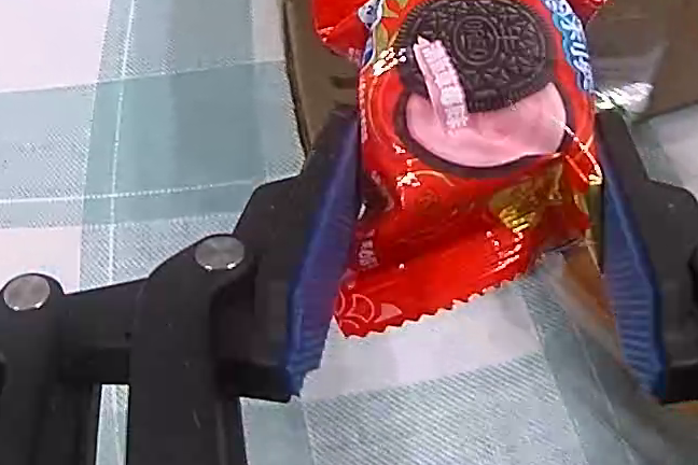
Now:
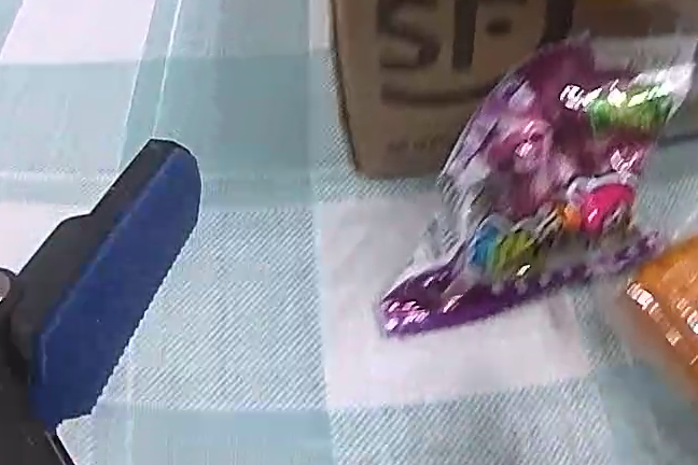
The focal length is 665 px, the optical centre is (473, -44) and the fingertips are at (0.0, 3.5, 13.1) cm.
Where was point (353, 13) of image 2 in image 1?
[302, 29]
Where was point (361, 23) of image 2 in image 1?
[309, 38]
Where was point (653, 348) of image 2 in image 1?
[598, 323]
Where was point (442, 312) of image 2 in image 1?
[396, 304]
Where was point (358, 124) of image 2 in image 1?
[313, 132]
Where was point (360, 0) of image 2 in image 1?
[307, 16]
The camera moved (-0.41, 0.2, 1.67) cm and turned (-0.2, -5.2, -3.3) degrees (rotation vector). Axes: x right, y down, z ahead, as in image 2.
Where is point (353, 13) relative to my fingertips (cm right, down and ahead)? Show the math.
In image 1: (302, 29)
Lens distortion: small
With the camera's turn undone = (302, 29) rotated by (0.2, 5.2, 3.3) degrees = (361, 17)
Disparity in x = 361 − 353 = 8 px, too small to triangulate
Depth ≈ 19.0 cm
Right of the camera = (x − centre x) × depth / focal length = (353 − 473) × 19.0 / 665 = -3.4 cm
Down from the camera = (y − centre y) × depth / focal length = (13 − (-44)) × 19.0 / 665 = 1.6 cm
From the fingertips = (right, down, depth) − fingertips = (-3.4, 1.6, 19.0) − (0.0, 3.5, 13.1) = (-3.4, -1.9, 5.9) cm
If I closed now, would that point be between the fingertips? no
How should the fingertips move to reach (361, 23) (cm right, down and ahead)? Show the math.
In image 1: (309, 38)
Lens distortion: small
With the camera's turn undone = (309, 38) rotated by (0.2, 5.2, 3.3) degrees = (368, 26)
Disparity in x = 368 − 361 = 7 px, too small to triangulate
Depth ≈ 19.3 cm
Right of the camera = (x − centre x) × depth / focal length = (361 − 473) × 19.3 / 665 = -3.3 cm
Down from the camera = (y − centre y) × depth / focal length = (23 − (-44)) × 19.3 / 665 = 1.9 cm
From the fingertips = (right, down, depth) − fingertips = (-3.3, 1.9, 19.3) − (0.0, 3.5, 13.1) = (-3.3, -1.6, 6.2) cm
If I closed now, would that point be between the fingertips? no
